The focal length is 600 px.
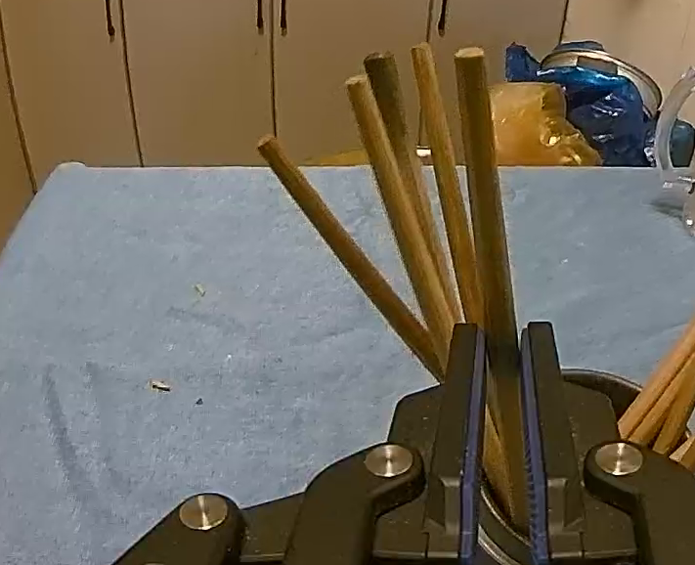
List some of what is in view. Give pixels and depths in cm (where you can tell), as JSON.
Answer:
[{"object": "pale blue towel-covered table", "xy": [195, 317], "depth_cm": 37.7}, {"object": "long round wooden chopsticks", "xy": [479, 209]}]

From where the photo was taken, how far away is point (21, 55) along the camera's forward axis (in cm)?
127.3

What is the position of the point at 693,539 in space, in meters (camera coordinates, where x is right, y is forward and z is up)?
(0.040, 0.061, -0.034)

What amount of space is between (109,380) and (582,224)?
36.5cm

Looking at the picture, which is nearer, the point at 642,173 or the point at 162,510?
the point at 162,510

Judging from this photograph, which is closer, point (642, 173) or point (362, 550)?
point (362, 550)

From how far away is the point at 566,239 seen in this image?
438 mm

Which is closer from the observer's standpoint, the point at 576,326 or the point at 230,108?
the point at 576,326

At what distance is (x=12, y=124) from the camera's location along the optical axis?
1363 millimetres

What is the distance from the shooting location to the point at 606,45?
1.088 metres

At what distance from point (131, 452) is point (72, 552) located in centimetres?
6.7

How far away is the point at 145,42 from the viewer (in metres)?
1.283

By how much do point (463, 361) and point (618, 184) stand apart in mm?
458

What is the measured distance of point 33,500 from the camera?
27.2 cm

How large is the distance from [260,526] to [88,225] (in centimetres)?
41.7

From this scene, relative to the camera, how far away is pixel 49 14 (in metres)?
1.214

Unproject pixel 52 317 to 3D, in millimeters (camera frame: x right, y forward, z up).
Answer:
(-200, 371, -30)

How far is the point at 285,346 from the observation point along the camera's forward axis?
1.181ft
